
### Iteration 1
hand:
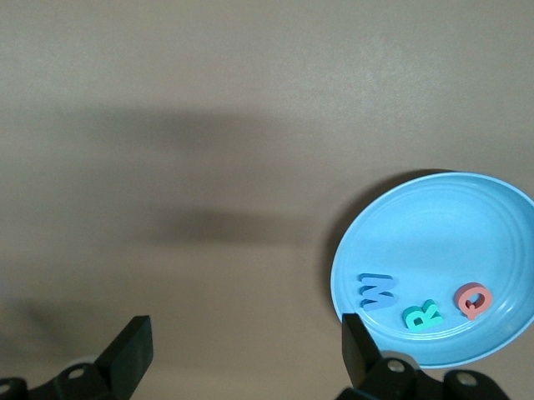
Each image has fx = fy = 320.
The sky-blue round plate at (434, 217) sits 212 mm from the gripper's fingertips.

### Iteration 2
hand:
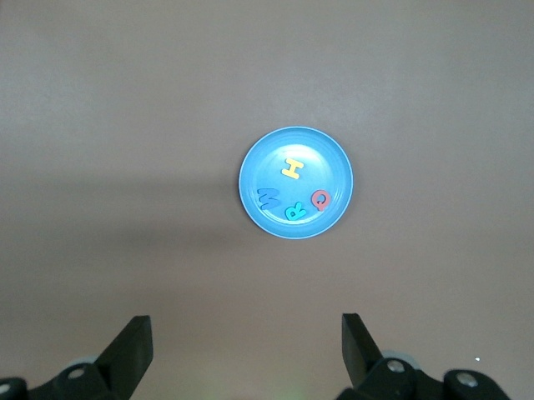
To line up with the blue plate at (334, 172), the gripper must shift right.
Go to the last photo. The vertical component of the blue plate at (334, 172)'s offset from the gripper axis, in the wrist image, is 64 mm up.
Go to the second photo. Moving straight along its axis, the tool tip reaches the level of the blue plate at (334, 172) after 417 mm.
